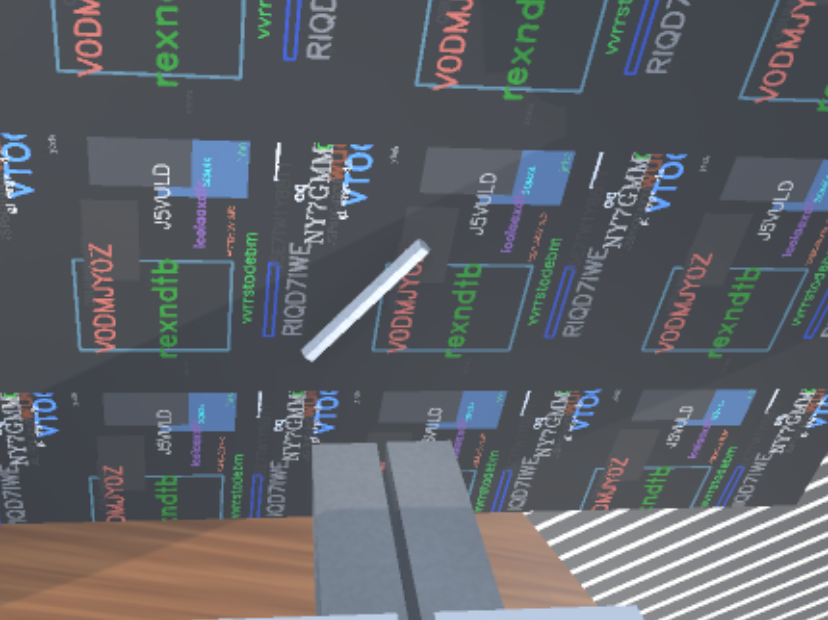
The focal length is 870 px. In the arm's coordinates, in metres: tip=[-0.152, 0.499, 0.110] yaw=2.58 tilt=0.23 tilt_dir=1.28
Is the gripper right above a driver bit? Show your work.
Driver bit: at (366, 299)
Going straight down, the gripper lands at: (320, 212)
Gap right in the picture ≈ 0.008 m
Gap up in the picture ≈ -0.018 m
Picture right, in the arm's axes = (cos(yaw), sin(yaw)) = (cos(2.58), sin(2.58)) = (-0.846, 0.533)
Picture up, in the arm's axes = (-sin(yaw), cos(yaw)) = (-0.533, -0.846)
Move = gap right × picture right + gap up × picture up = 0.008 × (-0.846, 0.533) + (-0.018) × (-0.533, -0.846) = (0.003, 0.019) m
New position = tip + move = (-0.152, 0.499) + (0.003, 0.019) = (-0.149, 0.518) m
Length of the move = √(0.003² + 0.019²) = 0.019 m
Lined up (within 0.02 m)? 0.019 < 0.02, so yes
